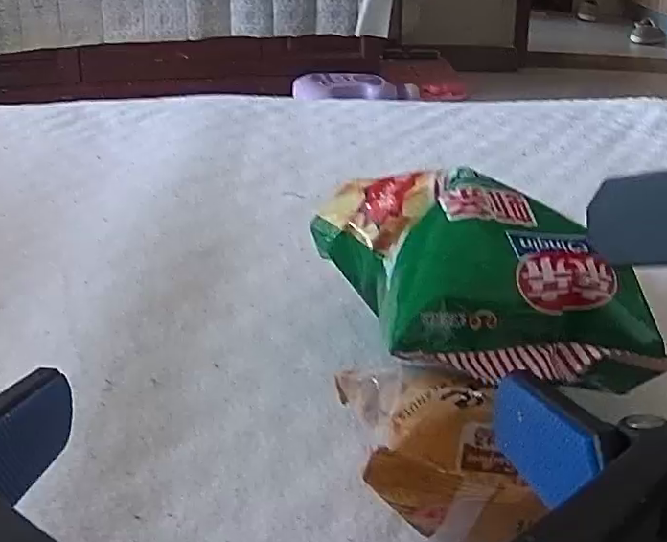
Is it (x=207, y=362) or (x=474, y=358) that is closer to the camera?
(x=474, y=358)

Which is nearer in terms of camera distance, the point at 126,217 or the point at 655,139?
the point at 126,217

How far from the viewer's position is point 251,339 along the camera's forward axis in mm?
280

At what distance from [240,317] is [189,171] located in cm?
15.2

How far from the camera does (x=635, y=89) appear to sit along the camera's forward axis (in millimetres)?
2216

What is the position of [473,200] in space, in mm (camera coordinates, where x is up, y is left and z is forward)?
(23, -46, 230)

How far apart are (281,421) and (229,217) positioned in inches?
6.08

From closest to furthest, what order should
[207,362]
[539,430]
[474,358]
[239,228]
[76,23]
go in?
[539,430] → [474,358] → [207,362] → [239,228] → [76,23]

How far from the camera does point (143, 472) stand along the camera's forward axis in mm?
217

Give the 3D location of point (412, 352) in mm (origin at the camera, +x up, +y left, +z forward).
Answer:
(-22, -21, 190)

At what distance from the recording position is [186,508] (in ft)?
0.673

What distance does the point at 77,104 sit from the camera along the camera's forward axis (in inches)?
20.48

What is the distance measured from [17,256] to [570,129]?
1.238 feet

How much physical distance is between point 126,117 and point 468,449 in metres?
0.399

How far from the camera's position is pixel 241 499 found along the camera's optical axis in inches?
8.30

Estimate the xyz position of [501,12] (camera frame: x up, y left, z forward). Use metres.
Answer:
(0.854, -0.577, 2.234)

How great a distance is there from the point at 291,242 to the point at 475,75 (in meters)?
2.067

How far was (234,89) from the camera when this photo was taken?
1.918 meters

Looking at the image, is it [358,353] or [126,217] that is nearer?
[358,353]

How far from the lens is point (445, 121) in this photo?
0.498 metres

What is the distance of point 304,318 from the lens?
29.3 cm

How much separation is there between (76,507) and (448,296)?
0.424 feet

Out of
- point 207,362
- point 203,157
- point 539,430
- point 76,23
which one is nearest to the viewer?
point 539,430
